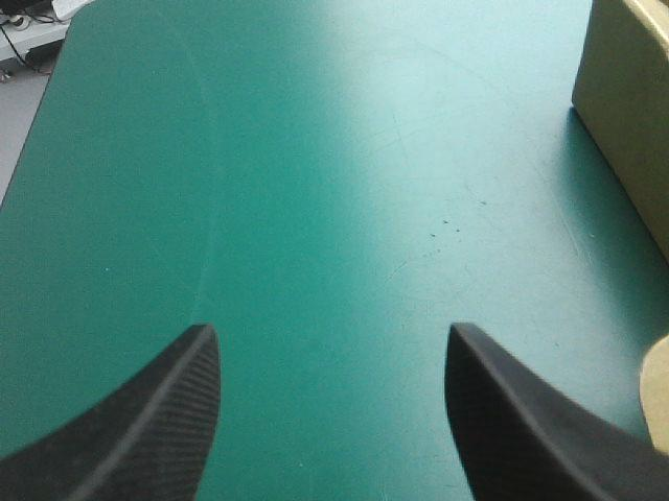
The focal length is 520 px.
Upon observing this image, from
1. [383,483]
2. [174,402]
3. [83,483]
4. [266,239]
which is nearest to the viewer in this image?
[83,483]

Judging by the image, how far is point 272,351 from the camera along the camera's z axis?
1.110ft

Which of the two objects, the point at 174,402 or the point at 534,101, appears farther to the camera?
the point at 534,101

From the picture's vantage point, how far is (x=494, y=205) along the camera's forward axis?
36.9 centimetres

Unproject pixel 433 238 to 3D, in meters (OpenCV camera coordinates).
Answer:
(0.072, 0.009, 0.363)

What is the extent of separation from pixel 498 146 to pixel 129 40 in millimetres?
458

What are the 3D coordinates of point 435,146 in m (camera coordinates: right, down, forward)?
(0.083, -0.063, 0.414)

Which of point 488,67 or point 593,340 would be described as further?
point 488,67

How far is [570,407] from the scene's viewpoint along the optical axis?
82mm

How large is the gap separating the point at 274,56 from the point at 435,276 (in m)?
0.31

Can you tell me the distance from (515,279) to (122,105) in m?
0.42

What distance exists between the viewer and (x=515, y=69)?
44.6 cm

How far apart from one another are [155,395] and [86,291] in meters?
0.35

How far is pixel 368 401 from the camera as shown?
12.04 inches

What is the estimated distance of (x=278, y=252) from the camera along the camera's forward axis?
0.39 meters

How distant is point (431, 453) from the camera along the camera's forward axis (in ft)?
0.93

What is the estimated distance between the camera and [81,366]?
1.192 feet

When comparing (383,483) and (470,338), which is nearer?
(470,338)

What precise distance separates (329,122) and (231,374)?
0.23 m

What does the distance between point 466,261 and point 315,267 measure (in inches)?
4.13

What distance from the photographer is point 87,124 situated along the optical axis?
1.751 ft

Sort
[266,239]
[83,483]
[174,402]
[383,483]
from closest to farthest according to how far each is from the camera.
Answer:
[83,483] → [174,402] → [383,483] → [266,239]

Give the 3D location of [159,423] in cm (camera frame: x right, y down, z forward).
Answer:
(-2.7, 3.2, 8.3)
